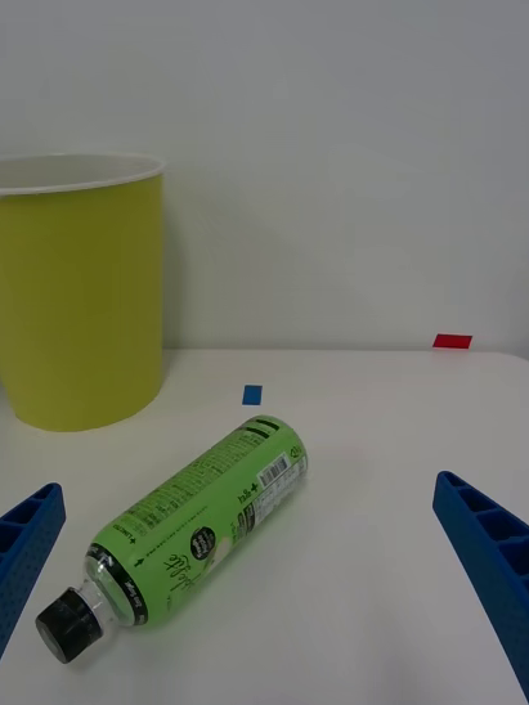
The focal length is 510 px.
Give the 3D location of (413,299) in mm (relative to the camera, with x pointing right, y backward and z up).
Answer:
(175, -599, 63)

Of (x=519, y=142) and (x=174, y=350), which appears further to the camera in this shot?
(x=174, y=350)

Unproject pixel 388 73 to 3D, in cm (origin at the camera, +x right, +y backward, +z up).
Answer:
(11.8, -48.4, 26.8)

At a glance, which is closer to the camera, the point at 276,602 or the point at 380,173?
the point at 276,602

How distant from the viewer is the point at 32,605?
1.035ft

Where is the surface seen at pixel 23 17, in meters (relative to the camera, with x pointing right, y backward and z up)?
(-0.226, -0.460, 0.315)

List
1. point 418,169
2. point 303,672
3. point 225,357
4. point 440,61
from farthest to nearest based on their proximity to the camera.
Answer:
1. point 225,357
2. point 418,169
3. point 440,61
4. point 303,672

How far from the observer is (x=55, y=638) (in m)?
0.26

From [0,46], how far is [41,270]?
26.2 centimetres

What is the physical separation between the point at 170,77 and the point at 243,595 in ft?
1.51

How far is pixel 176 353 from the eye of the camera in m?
0.61

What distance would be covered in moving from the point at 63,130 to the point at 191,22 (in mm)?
166

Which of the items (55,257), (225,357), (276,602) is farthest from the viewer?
(225,357)

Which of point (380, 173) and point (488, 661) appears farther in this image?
point (380, 173)

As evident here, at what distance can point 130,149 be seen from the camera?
519 millimetres

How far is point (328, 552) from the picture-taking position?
1.177 ft

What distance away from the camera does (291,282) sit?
1.935 feet

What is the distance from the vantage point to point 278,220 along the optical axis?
1.817 feet

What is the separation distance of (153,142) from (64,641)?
0.45 meters

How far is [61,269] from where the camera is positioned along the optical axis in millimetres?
386

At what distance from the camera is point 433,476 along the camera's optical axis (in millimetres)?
430

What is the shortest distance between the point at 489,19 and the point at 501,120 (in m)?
0.09

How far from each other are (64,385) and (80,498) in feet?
0.34
